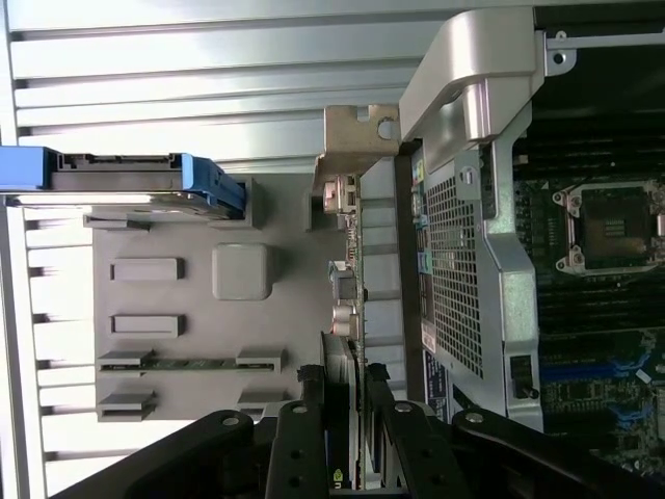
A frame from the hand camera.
Find the depth of the gpu at (348, 301).
a. 31.0cm
b. 60.4cm
c. 15.9cm
c. 15.9cm
What is the depth value of point (81, 382)?
a. 34.9cm
b. 17.8cm
a. 34.9cm
What's the depth of point (535, 331) in this frame?
a. 12.9cm
b. 18.4cm
b. 18.4cm
How much distance separates the camera from point (201, 183)?
a. 19.0cm
b. 12.6cm
c. 28.7cm
d. 43.4cm
a. 19.0cm
Judge whether point (618, 262) lies more than 80cm away from the camera.
a. No
b. Yes
a. No
Point (509, 387) is how far from the camera?
a. 81.2cm
b. 30.3cm
c. 18.5cm
d. 49.6cm
c. 18.5cm
Can you tell if point (530, 408) is closer to the camera than point (65, 313)?
a. No
b. Yes
b. Yes
need distance point (530, 408) to the gpu at (348, 301)
a. 10.2cm
b. 5.0cm
a. 10.2cm
